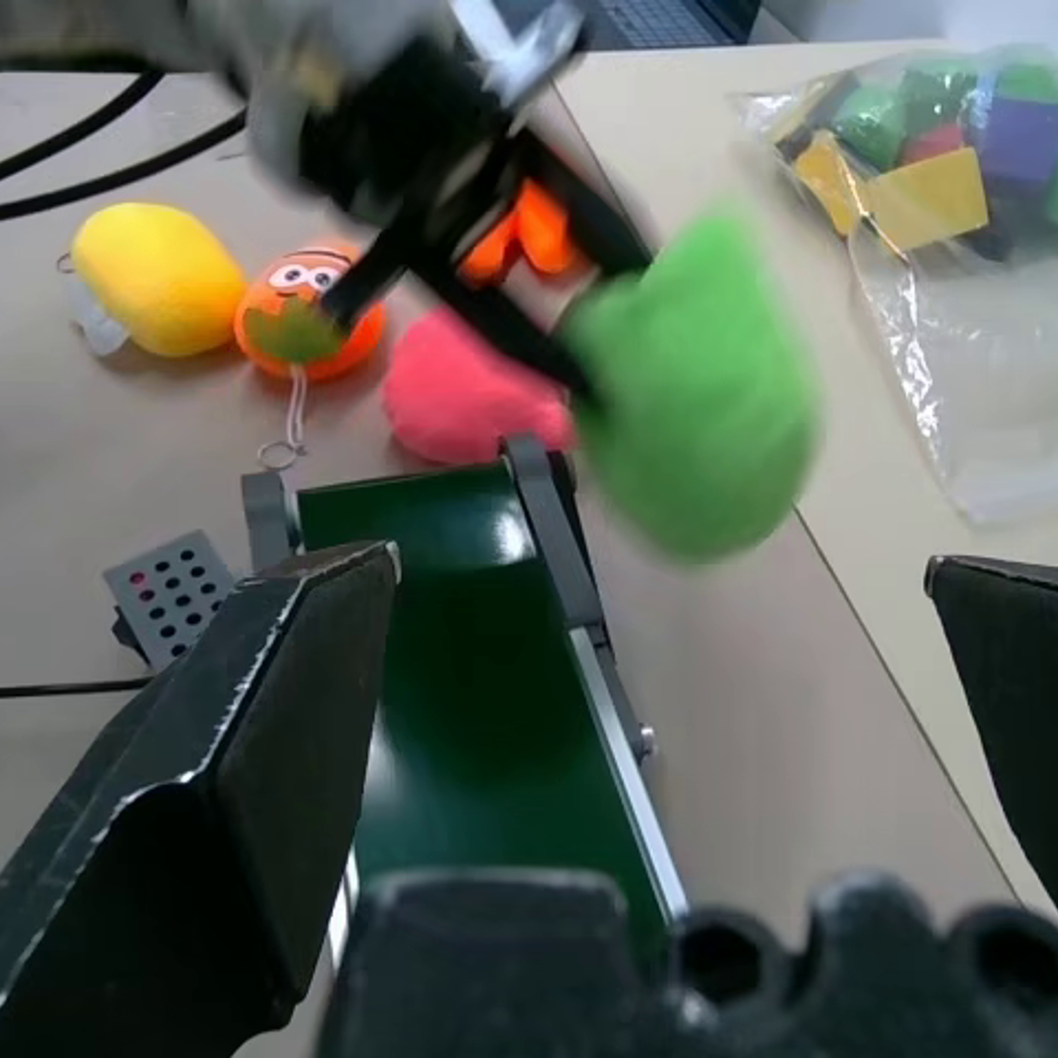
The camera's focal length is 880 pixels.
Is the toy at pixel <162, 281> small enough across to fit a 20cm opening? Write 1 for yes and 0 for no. 1
